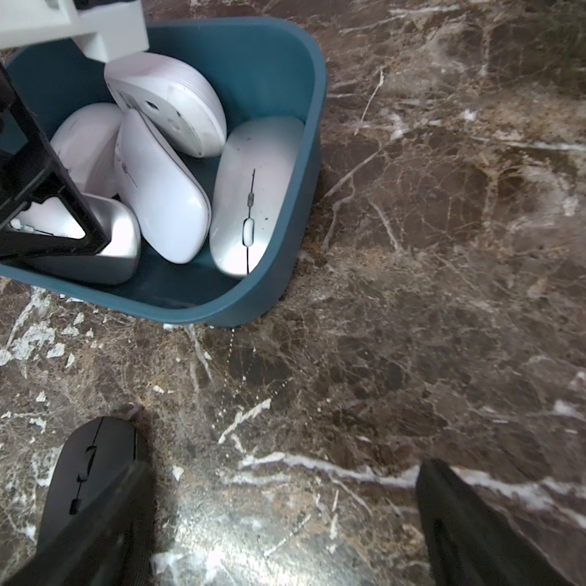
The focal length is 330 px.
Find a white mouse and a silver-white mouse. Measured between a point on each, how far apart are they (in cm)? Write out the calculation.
White mouse: at (164, 196), depth: about 21.1 cm
Silver-white mouse: at (262, 145), depth: about 20.9 cm
Difference in the image plane: about 7.0 cm
Depth difference = 21.1 - 20.9 = 0.2 cm
Total distance = sqrt(difference in the image plane^2 + depth difference^2) = sqrt(7.0^2 + 0.2^2) = 7.0 cm
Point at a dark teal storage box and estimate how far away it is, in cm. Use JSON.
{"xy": [259, 57], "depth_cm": 19.7}
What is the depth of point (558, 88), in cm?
19.7
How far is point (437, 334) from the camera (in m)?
0.178
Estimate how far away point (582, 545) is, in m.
0.141
